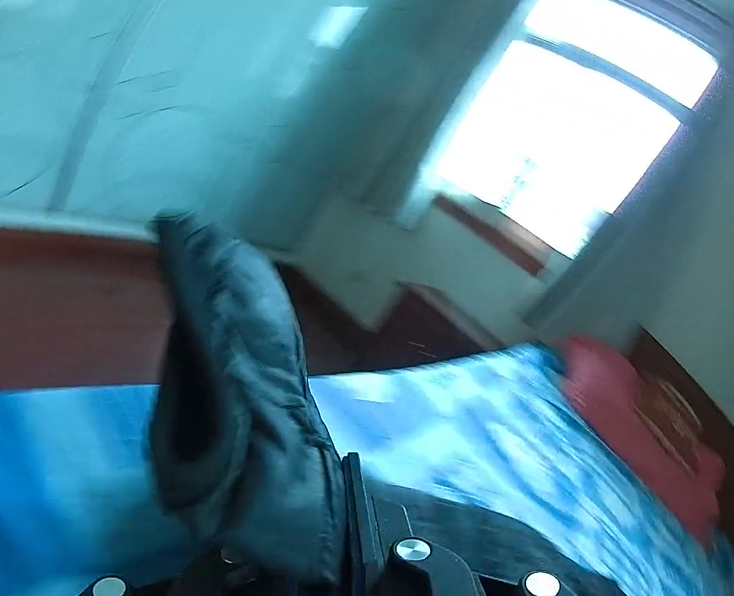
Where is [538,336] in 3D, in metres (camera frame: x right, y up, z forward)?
(0.679, -0.131, 1.570)

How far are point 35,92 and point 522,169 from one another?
1.988 m

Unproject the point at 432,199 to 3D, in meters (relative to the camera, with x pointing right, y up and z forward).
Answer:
(0.312, 0.469, 1.950)

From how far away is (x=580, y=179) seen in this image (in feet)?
5.643

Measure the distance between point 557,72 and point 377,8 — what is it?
91.8 centimetres

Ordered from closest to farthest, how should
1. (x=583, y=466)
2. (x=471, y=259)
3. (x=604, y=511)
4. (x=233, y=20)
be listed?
1. (x=604, y=511)
2. (x=583, y=466)
3. (x=233, y=20)
4. (x=471, y=259)

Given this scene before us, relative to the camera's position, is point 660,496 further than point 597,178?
No

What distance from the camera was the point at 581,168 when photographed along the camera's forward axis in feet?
5.637

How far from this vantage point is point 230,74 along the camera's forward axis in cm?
139.7

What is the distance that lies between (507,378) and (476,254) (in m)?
0.923

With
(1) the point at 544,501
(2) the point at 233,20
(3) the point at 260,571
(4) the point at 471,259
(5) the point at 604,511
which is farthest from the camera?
(4) the point at 471,259

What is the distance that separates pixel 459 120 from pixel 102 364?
1732 mm

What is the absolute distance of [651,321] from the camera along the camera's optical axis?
1.420m

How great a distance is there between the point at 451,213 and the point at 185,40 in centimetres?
132.4

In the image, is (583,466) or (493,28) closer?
(583,466)

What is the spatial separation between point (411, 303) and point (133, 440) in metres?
1.408

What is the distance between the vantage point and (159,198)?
4.998 ft

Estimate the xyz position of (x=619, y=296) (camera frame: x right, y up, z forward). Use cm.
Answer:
(97.6, 4.2, 142.2)

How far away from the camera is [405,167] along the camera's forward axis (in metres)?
1.906

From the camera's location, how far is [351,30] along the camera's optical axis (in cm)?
162.7

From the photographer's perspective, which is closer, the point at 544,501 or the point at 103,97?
the point at 544,501

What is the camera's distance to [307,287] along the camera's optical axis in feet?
7.283

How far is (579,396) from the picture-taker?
1195 mm
